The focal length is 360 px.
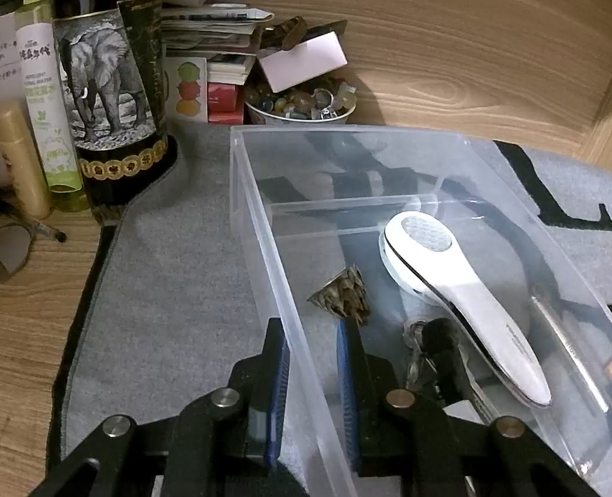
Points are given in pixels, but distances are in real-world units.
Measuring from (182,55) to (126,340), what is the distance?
205 millimetres

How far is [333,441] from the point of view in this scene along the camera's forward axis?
0.307 feet

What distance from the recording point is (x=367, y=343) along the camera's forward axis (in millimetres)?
192

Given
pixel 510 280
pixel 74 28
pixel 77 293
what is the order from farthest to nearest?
pixel 510 280 > pixel 77 293 > pixel 74 28

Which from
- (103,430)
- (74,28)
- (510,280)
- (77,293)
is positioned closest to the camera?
(103,430)

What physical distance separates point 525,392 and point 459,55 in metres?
0.37

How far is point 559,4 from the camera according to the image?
0.946 ft

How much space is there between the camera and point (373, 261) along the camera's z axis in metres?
0.24

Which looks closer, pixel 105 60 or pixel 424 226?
pixel 105 60

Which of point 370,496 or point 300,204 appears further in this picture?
point 300,204

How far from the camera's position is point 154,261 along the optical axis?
0.710 feet

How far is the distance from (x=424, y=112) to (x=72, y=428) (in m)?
0.46

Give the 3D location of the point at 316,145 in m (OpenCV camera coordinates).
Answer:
(0.006, -0.063, 0.213)

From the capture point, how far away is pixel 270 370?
0.306 feet

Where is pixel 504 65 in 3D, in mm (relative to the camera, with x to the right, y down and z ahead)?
(252, -233, 362)

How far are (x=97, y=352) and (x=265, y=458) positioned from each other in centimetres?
15.0

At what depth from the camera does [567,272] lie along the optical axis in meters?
0.17

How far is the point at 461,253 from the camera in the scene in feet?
0.66

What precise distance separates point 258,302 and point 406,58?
0.33 metres

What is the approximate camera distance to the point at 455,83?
38.3 cm

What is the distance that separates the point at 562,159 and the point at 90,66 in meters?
0.52

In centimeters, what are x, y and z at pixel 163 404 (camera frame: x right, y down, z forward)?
(-7.2, 7.9, 15.7)

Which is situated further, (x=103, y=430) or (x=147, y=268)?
(x=147, y=268)
